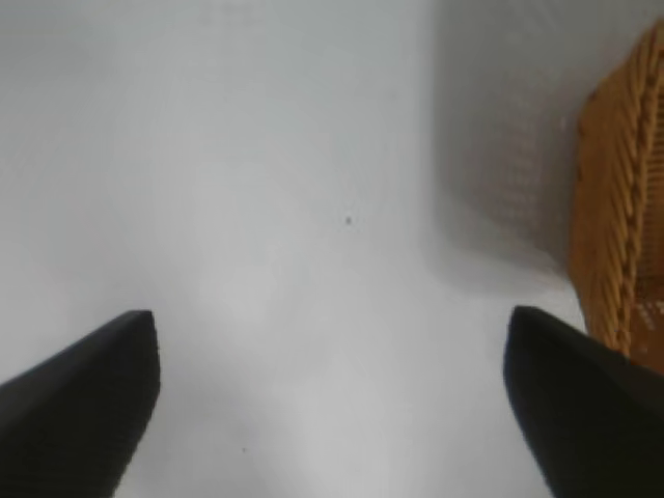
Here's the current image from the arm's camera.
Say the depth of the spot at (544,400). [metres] Depth: 0.106 metres.
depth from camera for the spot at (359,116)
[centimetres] That's 30.7 centimetres.
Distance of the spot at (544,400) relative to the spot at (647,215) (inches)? 10.5 inches or so.
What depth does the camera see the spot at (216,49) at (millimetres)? It's 293 millimetres away.
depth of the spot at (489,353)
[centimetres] Maybe 34.7 centimetres.
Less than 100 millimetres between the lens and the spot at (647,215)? no
